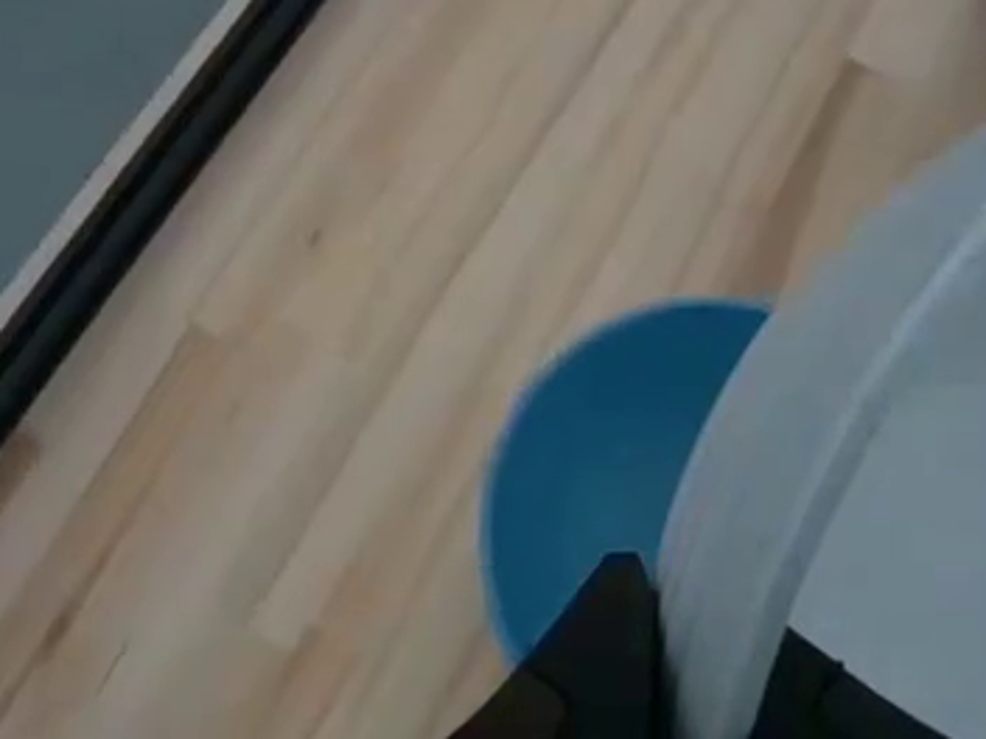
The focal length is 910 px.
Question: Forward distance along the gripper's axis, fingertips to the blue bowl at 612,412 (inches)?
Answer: 7.3 inches

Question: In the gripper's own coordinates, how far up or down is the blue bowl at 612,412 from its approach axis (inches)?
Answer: 1.3 inches down

